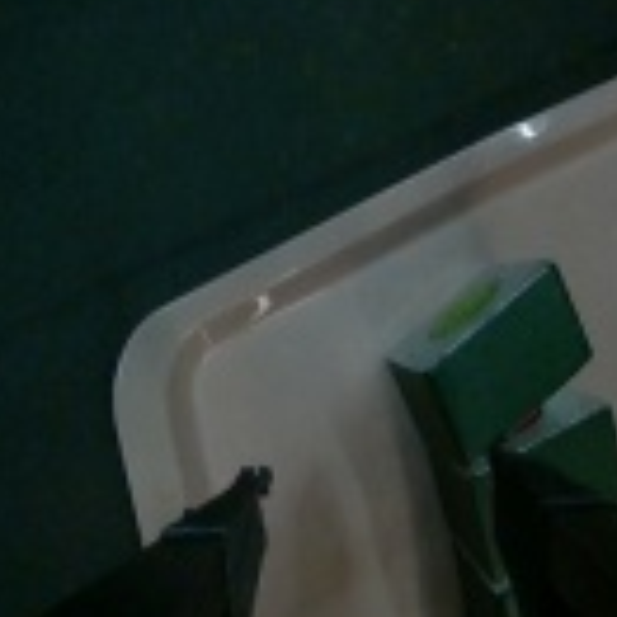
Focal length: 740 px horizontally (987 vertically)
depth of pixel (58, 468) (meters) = 0.196
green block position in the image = (496, 379)
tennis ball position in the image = no tennis ball visible
